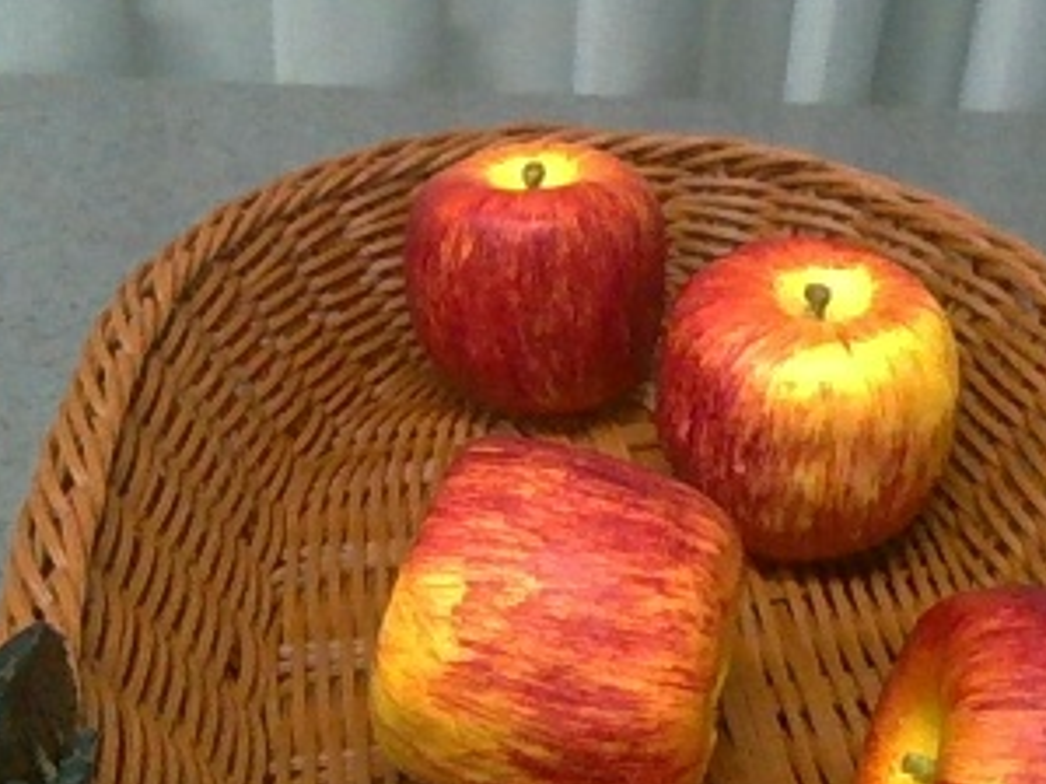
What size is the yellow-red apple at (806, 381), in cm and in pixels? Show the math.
Actual span ≈ 7.4 cm
Edges: (806, 239), (806, 558)
Apparent span = 558 - 239 = 319 px
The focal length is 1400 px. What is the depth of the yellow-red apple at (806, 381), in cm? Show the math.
Depth = focal length · actual span / apparent span = 1400 · 7.4 / 319 = 32.5 cm
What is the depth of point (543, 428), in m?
0.373
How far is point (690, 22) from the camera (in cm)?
66.0
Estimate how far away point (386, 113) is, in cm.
63.7
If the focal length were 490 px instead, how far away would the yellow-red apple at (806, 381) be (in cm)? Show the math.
Depth = focal length · actual span / apparent span = 490 · 7.4 / 319 = 11.4 cm
